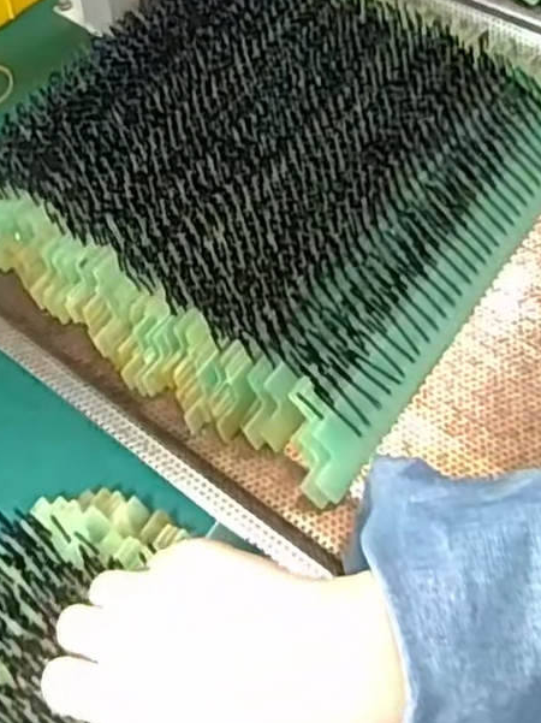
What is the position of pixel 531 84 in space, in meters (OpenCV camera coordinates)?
(0.158, -0.171, 0.530)

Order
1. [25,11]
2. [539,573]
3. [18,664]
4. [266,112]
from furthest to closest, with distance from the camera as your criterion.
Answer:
[25,11], [266,112], [18,664], [539,573]

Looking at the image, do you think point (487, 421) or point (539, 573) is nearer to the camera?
point (539, 573)

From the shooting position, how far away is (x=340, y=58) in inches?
20.43

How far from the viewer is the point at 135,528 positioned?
1.325ft

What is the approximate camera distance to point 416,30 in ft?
1.731

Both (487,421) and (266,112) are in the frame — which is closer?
(487,421)

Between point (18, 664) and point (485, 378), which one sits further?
point (485, 378)

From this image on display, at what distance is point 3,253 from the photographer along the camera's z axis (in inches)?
18.58

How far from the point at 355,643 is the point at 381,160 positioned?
0.282 meters

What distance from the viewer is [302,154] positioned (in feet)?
1.574

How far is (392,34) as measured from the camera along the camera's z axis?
20.75 inches

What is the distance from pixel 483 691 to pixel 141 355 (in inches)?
8.99

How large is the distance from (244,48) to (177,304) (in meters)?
0.191

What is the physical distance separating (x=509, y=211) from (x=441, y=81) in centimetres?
8.9

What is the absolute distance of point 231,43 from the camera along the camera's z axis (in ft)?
1.711

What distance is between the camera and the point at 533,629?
11.35 inches

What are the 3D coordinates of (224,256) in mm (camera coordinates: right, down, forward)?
(-25, -57, 447)

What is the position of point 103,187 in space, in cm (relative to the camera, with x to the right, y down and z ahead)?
(-9.4, -9.9, 46.4)

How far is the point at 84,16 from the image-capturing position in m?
0.583

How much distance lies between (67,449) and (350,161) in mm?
222

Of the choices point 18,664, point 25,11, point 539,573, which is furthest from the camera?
point 25,11

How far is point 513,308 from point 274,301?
5.34 inches
